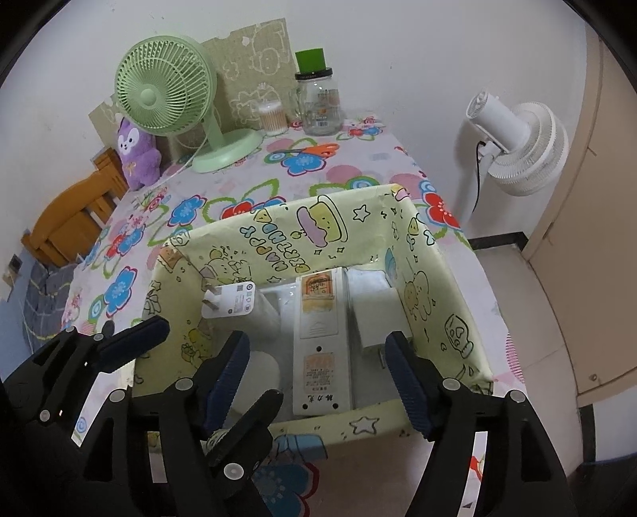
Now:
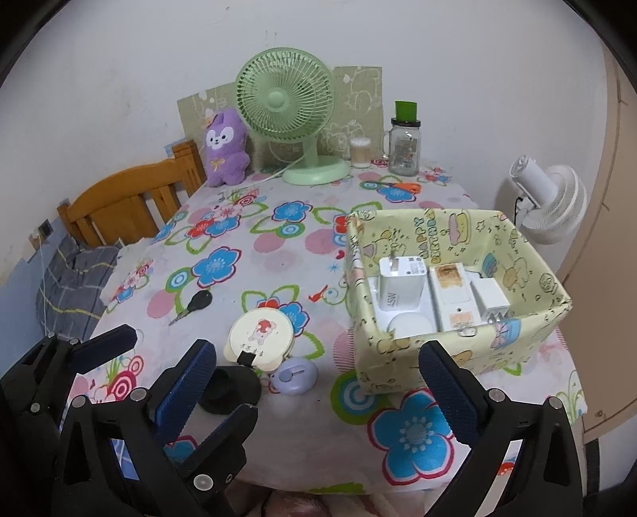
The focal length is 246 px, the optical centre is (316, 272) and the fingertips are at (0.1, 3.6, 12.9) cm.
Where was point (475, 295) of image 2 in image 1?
[349, 325]
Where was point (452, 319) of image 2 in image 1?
[306, 364]
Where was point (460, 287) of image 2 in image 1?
[329, 312]
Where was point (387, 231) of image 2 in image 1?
[214, 251]
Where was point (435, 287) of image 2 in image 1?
[295, 312]
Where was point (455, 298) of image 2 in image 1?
[317, 330]
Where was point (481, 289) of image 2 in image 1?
[361, 315]
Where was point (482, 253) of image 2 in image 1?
[381, 247]
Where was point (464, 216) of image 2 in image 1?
[323, 207]
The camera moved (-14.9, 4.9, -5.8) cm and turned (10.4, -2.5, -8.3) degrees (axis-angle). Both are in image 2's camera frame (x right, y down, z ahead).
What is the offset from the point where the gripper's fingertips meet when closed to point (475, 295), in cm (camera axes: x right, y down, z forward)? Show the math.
Match in image 1: (349, 325)
Lens distortion: too large to triangulate
Estimated depth ~ 23.4 cm
Right of the camera ~ 17.9 cm
Down from the camera ~ 2.6 cm
Offset = (right, down, depth) - fingertips = (17.9, 2.6, 23.4) - (0.1, 3.6, 12.9) = (17.8, -1.0, 10.5) cm
Would closing now pinch that exact spot? no
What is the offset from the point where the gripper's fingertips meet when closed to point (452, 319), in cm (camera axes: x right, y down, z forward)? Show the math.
Match in image 1: (306, 364)
Lens distortion: too large to triangulate
Estimated depth ~ 21.6 cm
Right of the camera ~ 13.6 cm
Down from the camera ~ 4.7 cm
Offset = (right, down, depth) - fingertips = (13.6, 4.7, 21.6) - (0.1, 3.6, 12.9) = (13.5, 1.1, 8.7) cm
Would closing now pinch that exact spot? no
